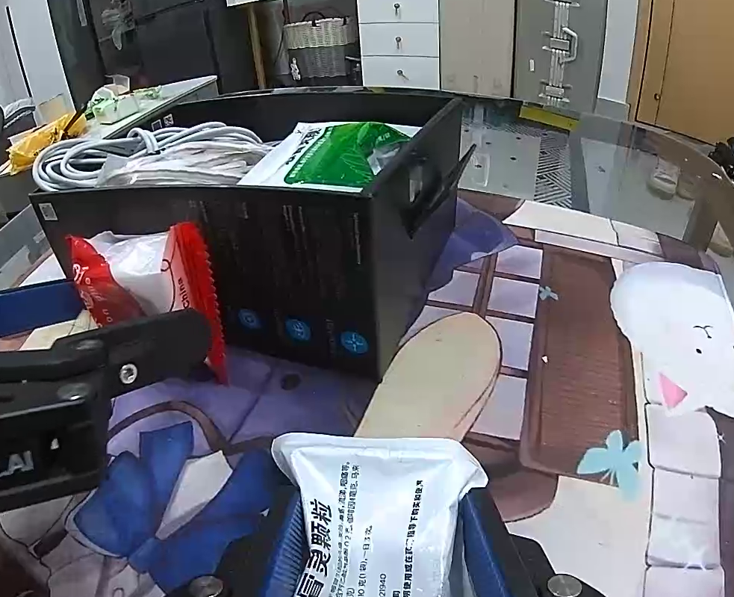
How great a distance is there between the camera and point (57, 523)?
0.407 ft

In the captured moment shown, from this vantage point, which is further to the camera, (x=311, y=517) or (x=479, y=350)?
(x=479, y=350)

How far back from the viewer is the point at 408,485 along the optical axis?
0.114 metres

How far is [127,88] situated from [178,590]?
2.880 m

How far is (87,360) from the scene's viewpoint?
89 millimetres

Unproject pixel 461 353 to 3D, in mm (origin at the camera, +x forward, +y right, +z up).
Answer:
(176, 37, -21)

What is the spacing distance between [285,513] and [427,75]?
6.642 ft

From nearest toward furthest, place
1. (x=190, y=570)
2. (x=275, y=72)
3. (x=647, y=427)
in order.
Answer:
(x=190, y=570)
(x=647, y=427)
(x=275, y=72)

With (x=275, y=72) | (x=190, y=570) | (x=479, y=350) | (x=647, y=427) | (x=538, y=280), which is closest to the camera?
(x=190, y=570)

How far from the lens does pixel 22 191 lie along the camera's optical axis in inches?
40.21

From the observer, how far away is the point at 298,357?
0.569 ft

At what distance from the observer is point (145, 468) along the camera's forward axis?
5.61 inches

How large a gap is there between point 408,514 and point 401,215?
9.1 centimetres

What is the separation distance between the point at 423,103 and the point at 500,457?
0.537 feet

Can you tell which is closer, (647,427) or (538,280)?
(647,427)

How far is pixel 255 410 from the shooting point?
0.160 m

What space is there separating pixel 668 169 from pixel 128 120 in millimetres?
1151

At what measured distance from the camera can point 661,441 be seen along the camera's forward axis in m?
0.136

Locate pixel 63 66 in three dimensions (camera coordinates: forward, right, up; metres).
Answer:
(2.271, -1.978, 1.665)

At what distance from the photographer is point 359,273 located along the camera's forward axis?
0.136 meters

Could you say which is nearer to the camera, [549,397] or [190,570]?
[190,570]

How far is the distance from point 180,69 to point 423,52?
1258 millimetres

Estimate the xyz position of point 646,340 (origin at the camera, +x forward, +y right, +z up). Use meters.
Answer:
(0.176, 0.123, -0.013)
